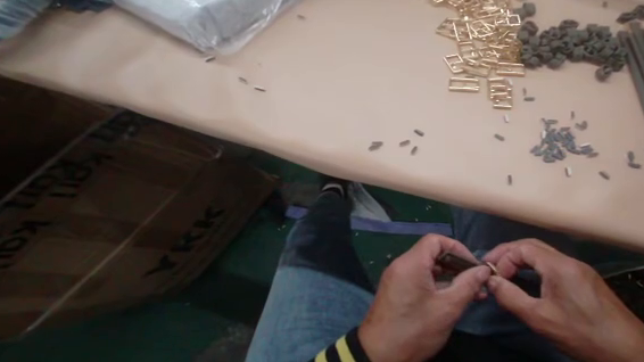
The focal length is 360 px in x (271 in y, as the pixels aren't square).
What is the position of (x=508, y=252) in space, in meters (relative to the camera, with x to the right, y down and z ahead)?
(0.140, 0.073, 0.253)

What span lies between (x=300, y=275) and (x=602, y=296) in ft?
1.380

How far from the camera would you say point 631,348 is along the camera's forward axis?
0.172 metres

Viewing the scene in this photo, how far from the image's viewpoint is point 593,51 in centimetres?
29.2

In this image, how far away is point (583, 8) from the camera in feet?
1.066

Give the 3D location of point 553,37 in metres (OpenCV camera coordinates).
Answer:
(0.237, -0.197, 0.311)

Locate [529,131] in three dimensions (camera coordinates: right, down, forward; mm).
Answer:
(186, -57, 286)

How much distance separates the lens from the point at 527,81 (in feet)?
1.006

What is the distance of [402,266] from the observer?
23.6cm

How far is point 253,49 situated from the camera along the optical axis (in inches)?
15.55

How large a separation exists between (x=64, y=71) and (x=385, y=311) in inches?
16.64

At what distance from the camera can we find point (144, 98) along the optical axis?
1.296 feet

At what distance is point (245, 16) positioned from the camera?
0.394 meters

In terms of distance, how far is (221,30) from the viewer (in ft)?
1.283
